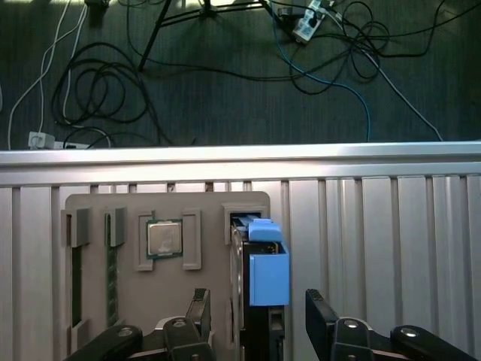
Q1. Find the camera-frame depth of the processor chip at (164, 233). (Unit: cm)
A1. Looks like 29.3 centimeters.

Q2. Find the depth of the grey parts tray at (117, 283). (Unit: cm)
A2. Looks like 29.8 centimeters.

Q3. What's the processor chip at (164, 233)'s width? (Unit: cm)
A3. 3.3 centimeters wide.

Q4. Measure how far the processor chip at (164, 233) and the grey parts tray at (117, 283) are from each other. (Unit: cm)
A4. About 7.1 centimeters.

